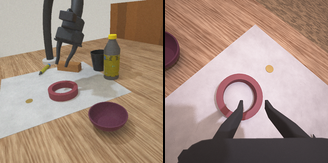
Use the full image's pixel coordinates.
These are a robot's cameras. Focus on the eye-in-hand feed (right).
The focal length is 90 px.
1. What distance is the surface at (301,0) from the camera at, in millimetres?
1924 mm
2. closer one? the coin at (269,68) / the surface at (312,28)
the coin at (269,68)
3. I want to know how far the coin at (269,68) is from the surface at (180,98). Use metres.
0.23 m
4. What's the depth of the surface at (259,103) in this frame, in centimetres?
21 cm
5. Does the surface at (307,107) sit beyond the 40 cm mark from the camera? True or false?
false
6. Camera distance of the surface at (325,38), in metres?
1.73 m
